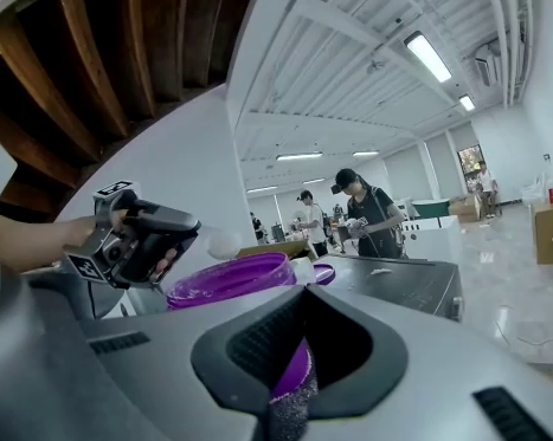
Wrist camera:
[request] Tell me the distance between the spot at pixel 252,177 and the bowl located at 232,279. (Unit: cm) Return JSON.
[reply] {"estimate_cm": 390.8}
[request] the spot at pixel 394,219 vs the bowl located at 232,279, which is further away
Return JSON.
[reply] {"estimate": "spot at pixel 394,219"}
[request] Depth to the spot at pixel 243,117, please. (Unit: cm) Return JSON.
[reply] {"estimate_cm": 203.0}
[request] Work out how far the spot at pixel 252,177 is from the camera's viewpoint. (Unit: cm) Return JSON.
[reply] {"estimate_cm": 403.5}
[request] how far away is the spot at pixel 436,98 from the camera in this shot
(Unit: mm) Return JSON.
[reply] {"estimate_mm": 2124}
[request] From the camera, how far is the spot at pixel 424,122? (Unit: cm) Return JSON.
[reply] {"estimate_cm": 291.7}
